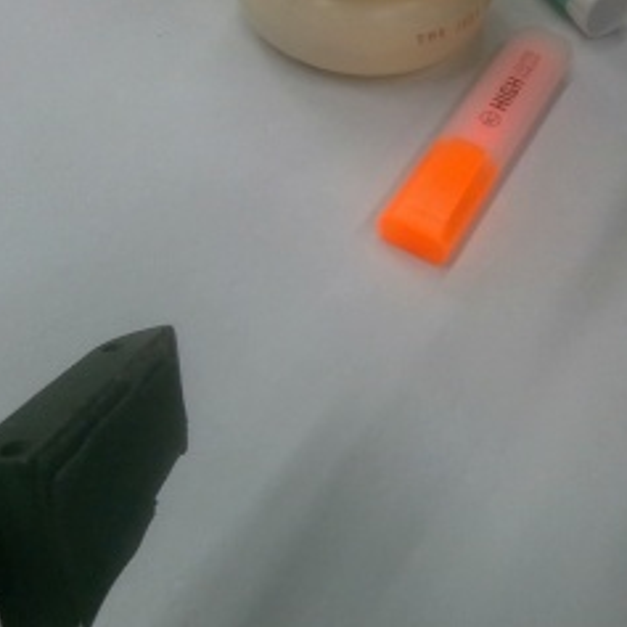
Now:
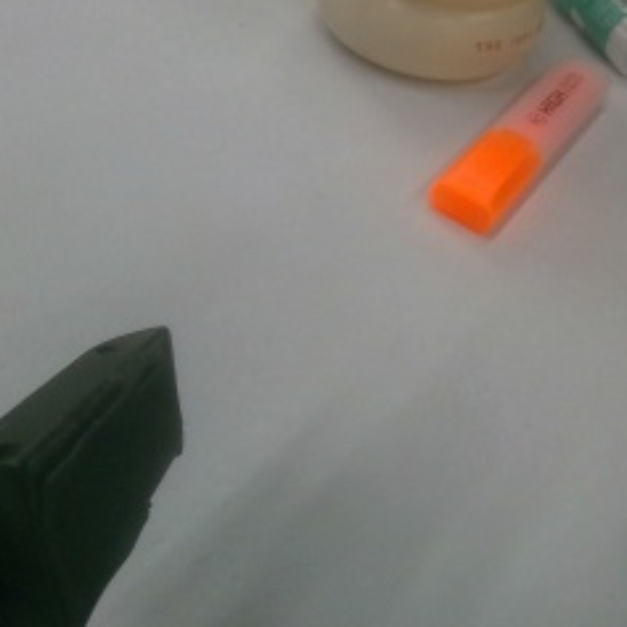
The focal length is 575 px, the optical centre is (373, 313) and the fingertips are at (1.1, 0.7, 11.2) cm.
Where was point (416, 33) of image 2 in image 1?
[348, 32]
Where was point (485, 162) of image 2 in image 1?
[434, 184]
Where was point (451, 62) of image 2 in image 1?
[391, 57]
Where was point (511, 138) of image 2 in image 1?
[463, 149]
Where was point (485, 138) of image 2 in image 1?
[434, 152]
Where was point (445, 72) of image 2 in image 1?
[387, 68]
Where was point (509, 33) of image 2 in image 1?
[453, 16]
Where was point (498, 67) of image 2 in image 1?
[446, 53]
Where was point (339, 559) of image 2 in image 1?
out of view
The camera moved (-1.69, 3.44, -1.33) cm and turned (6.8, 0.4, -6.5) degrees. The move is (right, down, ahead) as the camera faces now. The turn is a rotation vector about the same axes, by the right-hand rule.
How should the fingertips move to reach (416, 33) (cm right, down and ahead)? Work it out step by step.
Match in image 1: (348, 32)
Lens distortion: small
Corrected for the turn = (348, 32) rotated by (-6.8, -0.4, 6.5) degrees = (372, 111)
Shift in y = 111 - 33 = 78 px
Pixels from centre = 111 - 313 = -202 px
Depth = (focal length · move down - pixels from centre · move ahead) / shift = (575 · 3.44 - (-202) · (-1.33)) / 78 = (1978 - 268.66) / 78 = 1709.34 / 78 = 21.9 cm
Right of the camera = (x - centre x) · depth / focal length = (416 - 373) · 21.9 / 575 = 1.6 cm
Down from the camera = (y - centre y) · depth / focal length = (33 - 313) · 21.9 / 575 = -10.7 cm
Offset = (right, down, depth) - fingertips = (1.6, -10.7, 21.9) - (1.1, 0.7, 11.2) = (0.5, -11.4, 10.7) cm
Would the fingertips close on that exact spot? no
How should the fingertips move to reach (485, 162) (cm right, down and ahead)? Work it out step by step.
Match in image 1: (434, 184)
Lens distortion: small
Corrected for the turn = (434, 184) rotated by (-6.8, -0.4, 6.5) degrees = (439, 261)
Shift in y = 261 - 162 = 99 px
Pixels from centre = 261 - 313 = -52 px
Depth = (focal length · move down - pixels from centre · move ahead) / shift = (575 · 3.44 - (-52) · (-1.33)) / 99 = (1978 - 69.16) / 99 = 1908.84 / 99 = 19.3 cm
Right of the camera = (x - centre x) · depth / focal length = (485 - 373) · 19.3 / 575 = 3.8 cm
Down from the camera = (y - centre y) · depth / focal length = (162 - 313) · 19.3 / 575 = -5.1 cm
Offset = (right, down, depth) - fingertips = (3.8, -5.1, 19.3) - (1.1, 0.7, 11.2) = (2.7, -5.8, 8.1) cm
Would the fingertips close on that exact spot? no
